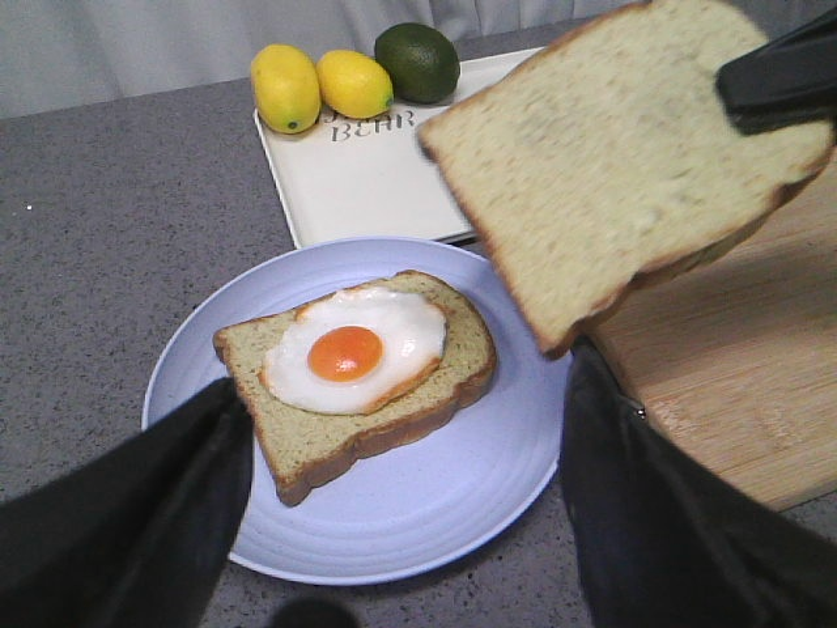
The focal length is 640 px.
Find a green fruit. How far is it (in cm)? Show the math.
Location: (420, 58)
Edges: (391, 77), (452, 43)
Apparent size = √((452 - 391)² + (77 - 43)²) = 70 px
Real size ≈ 6.3 cm
Distance = focal length × real size / apparent size = 640 × 6.3 / 70 = 57.6 cm
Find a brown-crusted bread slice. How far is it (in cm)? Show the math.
Location: (603, 177)
Edges: (563, 37), (702, 262)
Apparent size = √((702 - 563)² + (262 - 37)²) = 264 px
Real size ≈ 11.1 cm
Distance = focal length × real size / apparent size = 640 × 11.1 / 264 = 26.9 cm
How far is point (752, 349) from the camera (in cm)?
35.9
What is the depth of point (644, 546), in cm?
8.4
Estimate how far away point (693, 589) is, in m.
0.073
